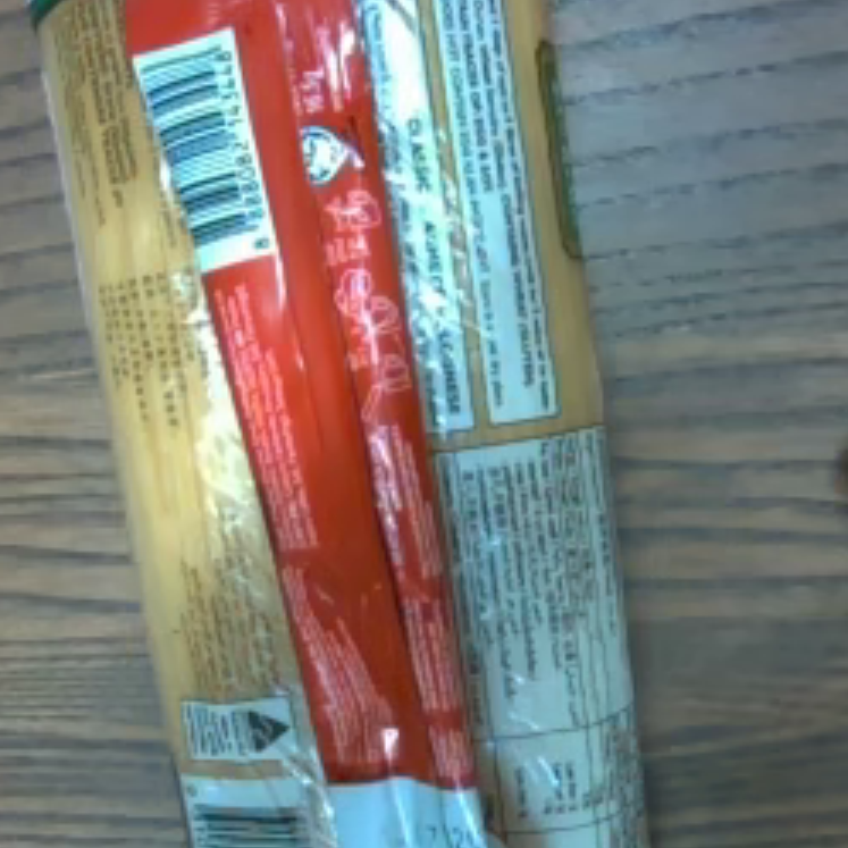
If the goal is to get the barcode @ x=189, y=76 farther from the photo's vertical midline, should I tap its left or right side?
Right.
For a narrow frame that holds only half the photo, right or left, which half should go in so the barcode is excluded?
Right.
